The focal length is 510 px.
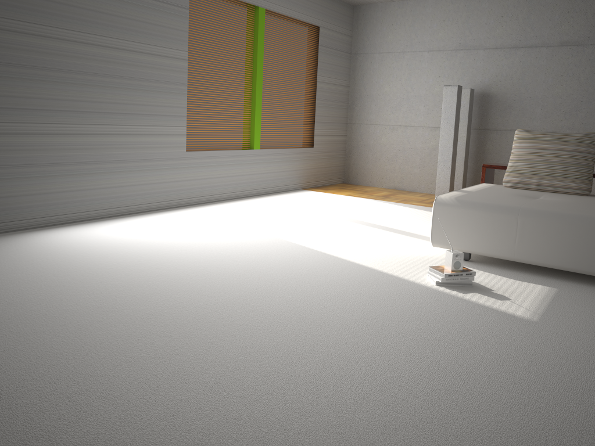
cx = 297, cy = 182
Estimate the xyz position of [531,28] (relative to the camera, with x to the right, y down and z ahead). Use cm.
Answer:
(339, -221, 742)

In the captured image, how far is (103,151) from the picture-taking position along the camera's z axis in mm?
5201

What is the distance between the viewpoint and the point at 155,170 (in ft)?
19.0

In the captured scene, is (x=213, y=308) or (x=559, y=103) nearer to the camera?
(x=213, y=308)

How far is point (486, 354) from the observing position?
252 cm

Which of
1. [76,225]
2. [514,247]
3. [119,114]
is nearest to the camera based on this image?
[514,247]

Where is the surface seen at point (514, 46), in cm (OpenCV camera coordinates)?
(320, -200, 757)

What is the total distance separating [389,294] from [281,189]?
4585mm

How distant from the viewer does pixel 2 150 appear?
4392 mm

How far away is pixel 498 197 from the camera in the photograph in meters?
4.44

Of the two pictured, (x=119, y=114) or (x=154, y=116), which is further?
(x=154, y=116)

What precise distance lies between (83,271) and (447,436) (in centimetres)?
264

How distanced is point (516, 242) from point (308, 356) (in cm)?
228

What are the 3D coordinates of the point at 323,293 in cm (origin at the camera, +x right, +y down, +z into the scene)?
(17, 72, 330)

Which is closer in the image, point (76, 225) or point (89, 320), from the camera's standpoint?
point (89, 320)

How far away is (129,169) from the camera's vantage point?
549 cm

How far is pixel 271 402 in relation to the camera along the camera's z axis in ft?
6.56

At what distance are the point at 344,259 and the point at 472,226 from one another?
107 centimetres

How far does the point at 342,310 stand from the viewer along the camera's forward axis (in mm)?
3021

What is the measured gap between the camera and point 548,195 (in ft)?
15.5

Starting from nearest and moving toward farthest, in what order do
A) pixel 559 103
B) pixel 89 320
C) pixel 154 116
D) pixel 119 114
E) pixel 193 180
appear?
pixel 89 320
pixel 119 114
pixel 154 116
pixel 193 180
pixel 559 103

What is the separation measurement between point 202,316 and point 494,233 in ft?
7.98

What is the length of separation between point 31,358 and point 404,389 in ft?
5.35
